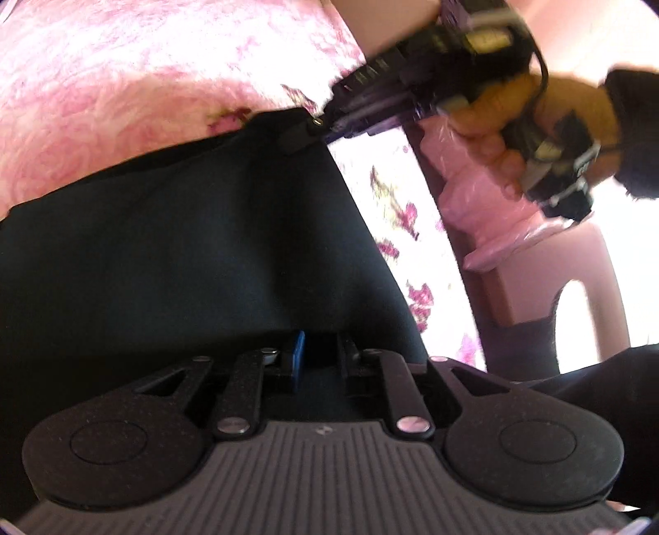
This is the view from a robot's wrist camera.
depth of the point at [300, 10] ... 325mm
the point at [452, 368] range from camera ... 83mm
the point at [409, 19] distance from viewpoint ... 603mm
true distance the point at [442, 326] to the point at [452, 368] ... 153mm
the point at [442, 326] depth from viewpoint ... 227mm
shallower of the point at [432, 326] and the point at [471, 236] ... the point at [432, 326]
